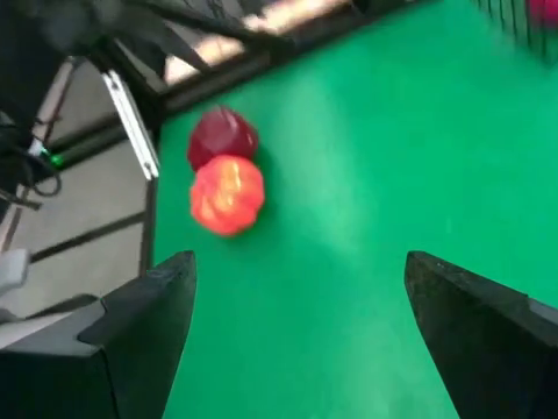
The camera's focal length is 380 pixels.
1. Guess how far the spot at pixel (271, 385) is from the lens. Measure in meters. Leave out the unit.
0.307
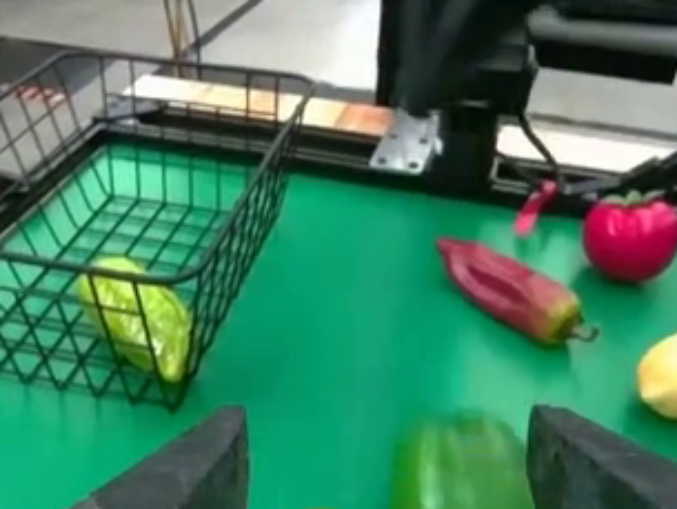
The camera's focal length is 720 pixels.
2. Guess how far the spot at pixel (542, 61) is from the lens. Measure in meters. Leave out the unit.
0.938
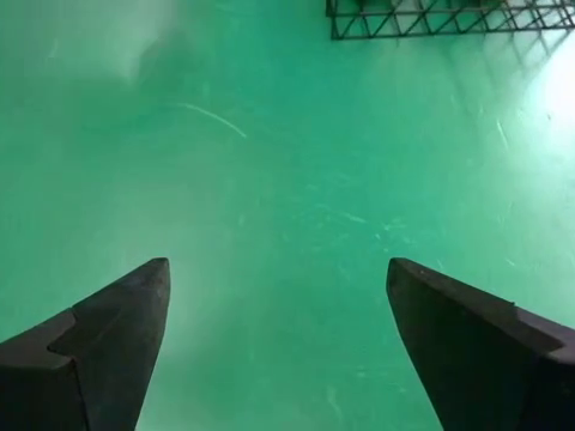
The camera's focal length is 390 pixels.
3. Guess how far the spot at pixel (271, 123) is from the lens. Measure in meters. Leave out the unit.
0.305
